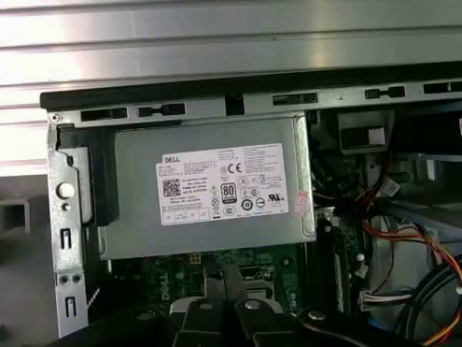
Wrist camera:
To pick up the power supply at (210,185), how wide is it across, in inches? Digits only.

3.0

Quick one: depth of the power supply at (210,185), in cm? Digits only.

22.3

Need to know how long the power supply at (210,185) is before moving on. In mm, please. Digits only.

116

